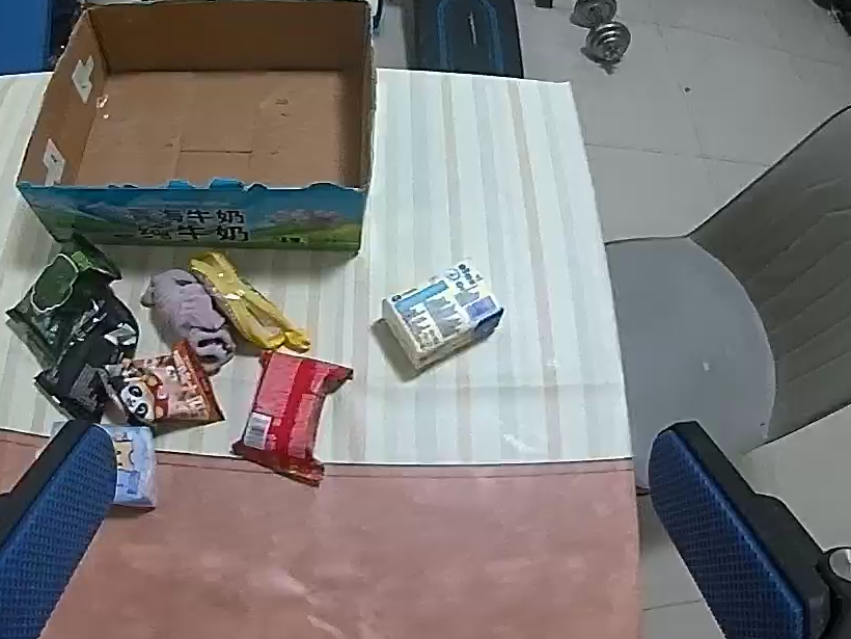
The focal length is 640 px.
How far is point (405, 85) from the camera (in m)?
0.812
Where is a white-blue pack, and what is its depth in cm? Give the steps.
Pixel: (442, 322)
Endpoints: (396, 338), (489, 289)
Span in pixels = √((489 - 396)² + (338 - 289)²) = 105 px
True span ≈ 10.5 cm
Depth = focal length · true span / span in pixels = 640 · 10.5 / 105 = 64.0 cm
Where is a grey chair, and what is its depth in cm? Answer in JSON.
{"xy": [824, 265], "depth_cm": 82.9}
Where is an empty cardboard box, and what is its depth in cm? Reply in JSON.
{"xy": [212, 120], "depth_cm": 75.2}
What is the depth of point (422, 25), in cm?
175.0
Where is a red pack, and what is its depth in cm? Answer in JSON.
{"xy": [290, 400], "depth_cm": 59.0}
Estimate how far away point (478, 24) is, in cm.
176.1
